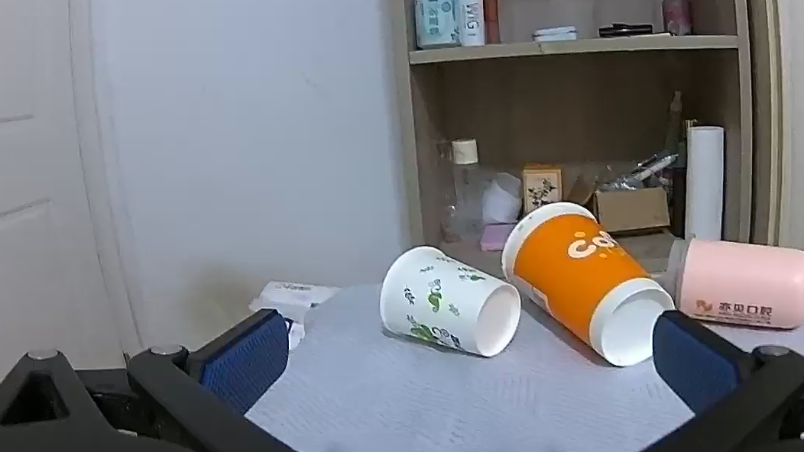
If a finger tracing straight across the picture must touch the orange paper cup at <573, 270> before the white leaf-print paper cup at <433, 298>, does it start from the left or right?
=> Right.
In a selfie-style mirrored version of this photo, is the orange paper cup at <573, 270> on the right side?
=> No.
